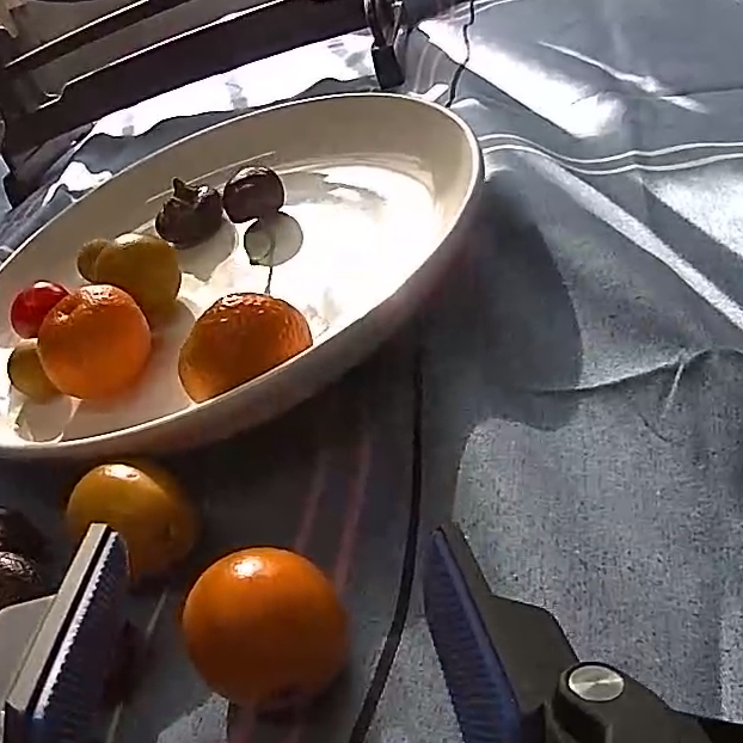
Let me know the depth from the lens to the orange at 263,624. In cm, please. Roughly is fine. approx. 15 centimeters
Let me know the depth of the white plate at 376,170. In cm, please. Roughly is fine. approx. 34 centimeters
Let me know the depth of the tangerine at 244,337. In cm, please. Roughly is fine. approx. 22 centimeters
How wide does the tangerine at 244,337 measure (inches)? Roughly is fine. approx. 1 inch
